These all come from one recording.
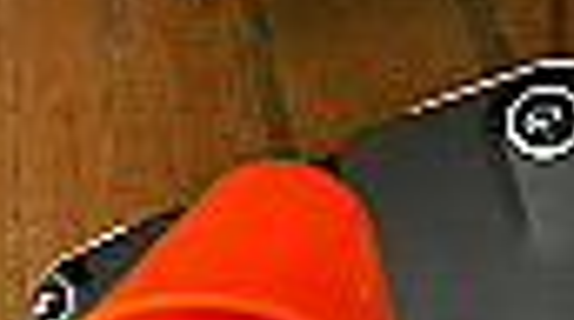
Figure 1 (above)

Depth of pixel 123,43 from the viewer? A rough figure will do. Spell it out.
one hundred fourteen centimetres

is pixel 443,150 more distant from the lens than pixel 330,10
no

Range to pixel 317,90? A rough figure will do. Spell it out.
eighty-nine centimetres

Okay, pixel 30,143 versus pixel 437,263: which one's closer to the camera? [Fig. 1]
pixel 437,263

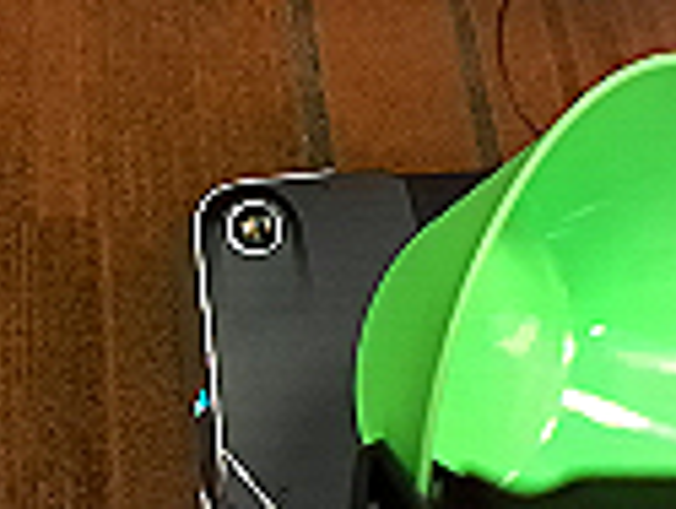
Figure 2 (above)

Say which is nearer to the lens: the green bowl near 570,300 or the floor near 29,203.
the green bowl

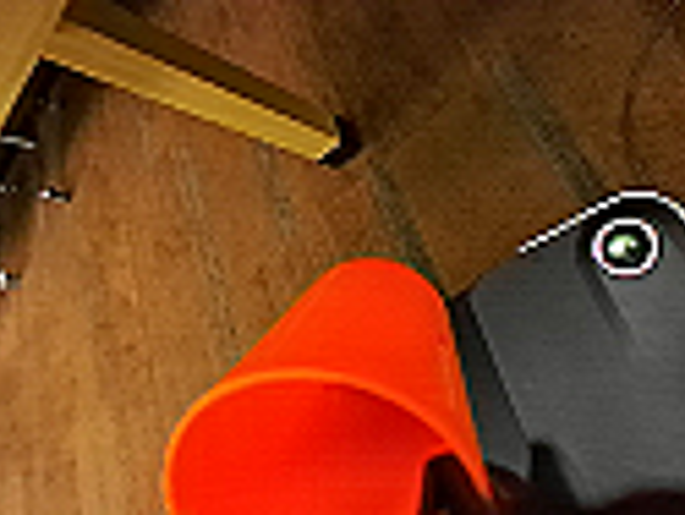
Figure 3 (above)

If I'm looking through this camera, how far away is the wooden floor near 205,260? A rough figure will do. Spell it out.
one hundred forty-eight centimetres

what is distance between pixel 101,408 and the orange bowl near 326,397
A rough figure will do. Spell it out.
one hundred ninety-seven centimetres

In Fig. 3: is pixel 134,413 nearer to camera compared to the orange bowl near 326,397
no

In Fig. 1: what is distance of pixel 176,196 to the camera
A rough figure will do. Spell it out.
ninety-nine centimetres

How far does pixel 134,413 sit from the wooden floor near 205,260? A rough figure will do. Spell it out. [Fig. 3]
sixty-one centimetres

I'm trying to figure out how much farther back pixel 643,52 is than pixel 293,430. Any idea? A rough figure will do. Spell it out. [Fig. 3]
fifty-four centimetres

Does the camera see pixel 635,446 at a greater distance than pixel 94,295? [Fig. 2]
no

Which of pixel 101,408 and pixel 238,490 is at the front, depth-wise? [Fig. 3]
pixel 238,490

